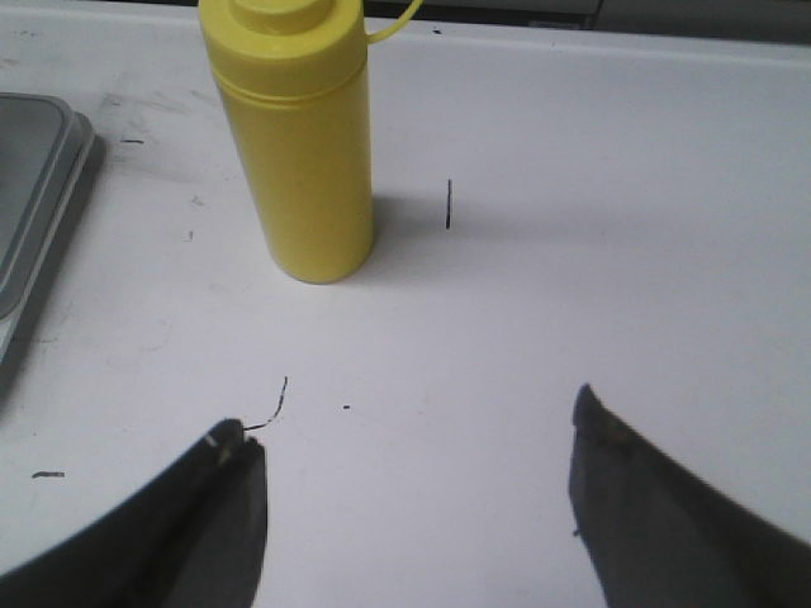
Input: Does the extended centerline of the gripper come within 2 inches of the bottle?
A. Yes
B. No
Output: B
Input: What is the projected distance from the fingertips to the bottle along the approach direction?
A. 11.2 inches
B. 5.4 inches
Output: B
